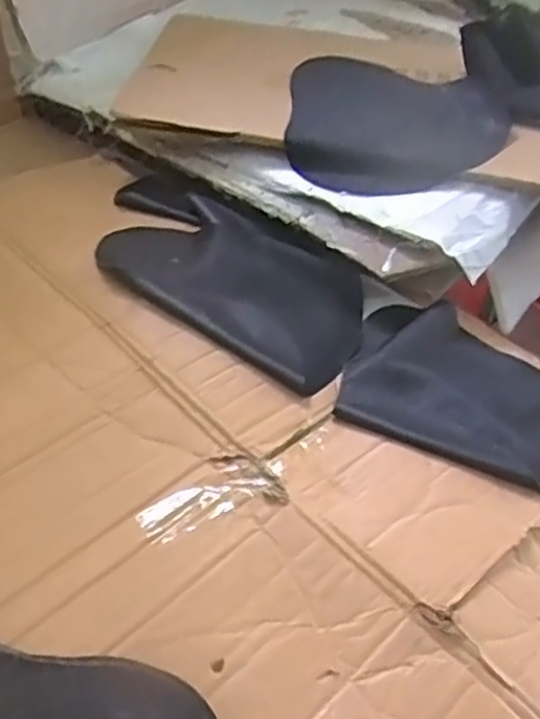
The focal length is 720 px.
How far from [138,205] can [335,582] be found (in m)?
0.586

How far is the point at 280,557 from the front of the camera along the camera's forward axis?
0.647 m

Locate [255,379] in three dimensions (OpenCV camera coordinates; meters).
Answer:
(-0.015, 0.022, 0.786)

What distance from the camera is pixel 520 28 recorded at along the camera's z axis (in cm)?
105.8

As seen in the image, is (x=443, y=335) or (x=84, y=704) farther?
(x=443, y=335)

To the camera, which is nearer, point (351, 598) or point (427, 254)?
point (351, 598)

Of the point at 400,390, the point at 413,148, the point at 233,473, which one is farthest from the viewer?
the point at 413,148

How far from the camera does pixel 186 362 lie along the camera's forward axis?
0.791 m

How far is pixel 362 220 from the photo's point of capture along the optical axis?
36.33 inches

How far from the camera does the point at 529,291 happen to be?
0.996m

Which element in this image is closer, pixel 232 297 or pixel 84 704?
pixel 84 704

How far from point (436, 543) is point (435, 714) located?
150 mm

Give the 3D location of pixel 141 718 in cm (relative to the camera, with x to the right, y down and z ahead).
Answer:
(-9.7, 27.2, 54.1)

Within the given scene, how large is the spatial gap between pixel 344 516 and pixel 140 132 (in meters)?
0.643

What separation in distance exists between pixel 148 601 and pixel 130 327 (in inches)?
12.78

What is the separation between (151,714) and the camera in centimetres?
54.1

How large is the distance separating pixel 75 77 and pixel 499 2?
71.3cm

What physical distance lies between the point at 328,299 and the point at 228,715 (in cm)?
49.4

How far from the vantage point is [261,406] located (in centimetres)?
76.6

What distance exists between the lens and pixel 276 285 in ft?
2.921

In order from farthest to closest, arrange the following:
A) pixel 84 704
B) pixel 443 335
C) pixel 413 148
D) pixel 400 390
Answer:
1. pixel 413 148
2. pixel 443 335
3. pixel 400 390
4. pixel 84 704

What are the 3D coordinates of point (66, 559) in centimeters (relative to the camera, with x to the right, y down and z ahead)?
(-18.2, 17.9, 64.8)

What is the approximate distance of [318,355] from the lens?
0.832 m
